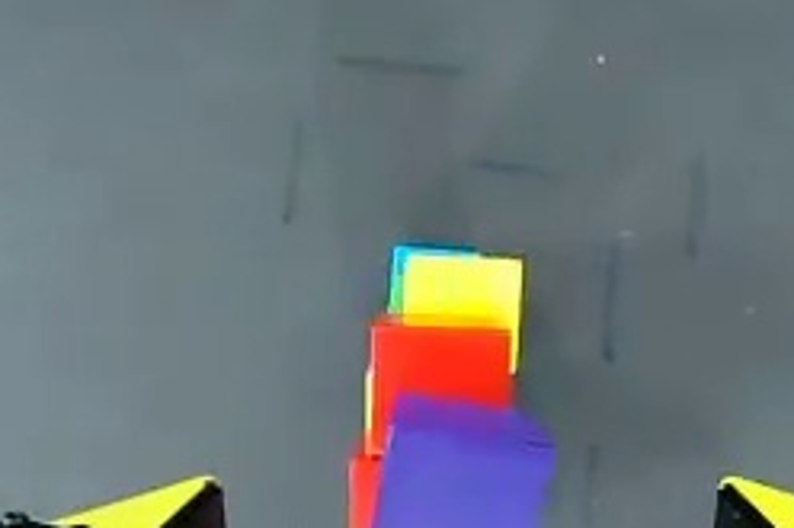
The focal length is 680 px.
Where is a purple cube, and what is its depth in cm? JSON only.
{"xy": [462, 468], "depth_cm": 12.5}
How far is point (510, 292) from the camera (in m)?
0.173
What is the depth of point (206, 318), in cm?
25.2
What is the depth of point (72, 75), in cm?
24.9
